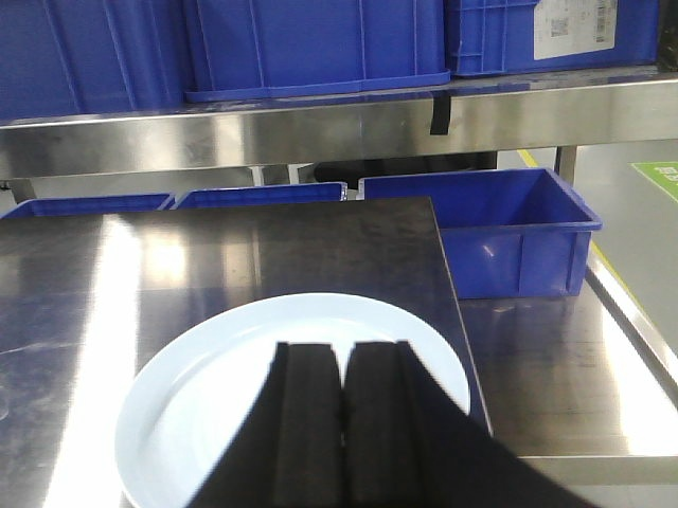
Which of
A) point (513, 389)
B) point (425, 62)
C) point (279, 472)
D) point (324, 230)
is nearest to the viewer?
point (279, 472)

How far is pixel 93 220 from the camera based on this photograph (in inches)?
22.77

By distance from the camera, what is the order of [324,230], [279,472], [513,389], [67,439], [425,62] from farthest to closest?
1. [513,389]
2. [425,62]
3. [324,230]
4. [67,439]
5. [279,472]

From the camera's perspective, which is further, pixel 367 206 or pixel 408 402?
pixel 367 206

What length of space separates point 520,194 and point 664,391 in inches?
21.12

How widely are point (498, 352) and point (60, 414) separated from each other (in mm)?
804

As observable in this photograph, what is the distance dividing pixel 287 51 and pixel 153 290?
1.341 feet

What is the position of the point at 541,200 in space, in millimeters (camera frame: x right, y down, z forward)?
(475, -82, 1202)

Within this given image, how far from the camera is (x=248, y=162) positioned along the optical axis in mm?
571

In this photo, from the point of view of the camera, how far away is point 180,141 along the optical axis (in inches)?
22.19

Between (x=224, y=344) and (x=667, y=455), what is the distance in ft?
2.252

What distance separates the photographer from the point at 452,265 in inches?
42.59

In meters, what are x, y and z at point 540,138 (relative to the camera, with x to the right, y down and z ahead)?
(0.210, -0.100, 0.534)

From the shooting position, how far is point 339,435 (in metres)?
0.085

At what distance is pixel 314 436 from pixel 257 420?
11 millimetres

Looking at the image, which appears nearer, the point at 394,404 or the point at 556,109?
the point at 394,404

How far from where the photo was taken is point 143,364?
34.0cm

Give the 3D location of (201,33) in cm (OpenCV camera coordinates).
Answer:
(-17.5, -27.0, 70.1)

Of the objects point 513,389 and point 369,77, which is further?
point 513,389

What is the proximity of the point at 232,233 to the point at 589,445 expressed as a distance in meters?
0.598

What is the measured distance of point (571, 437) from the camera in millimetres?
765

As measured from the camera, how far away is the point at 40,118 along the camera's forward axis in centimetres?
64.3

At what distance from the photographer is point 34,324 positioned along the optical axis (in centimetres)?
39.8
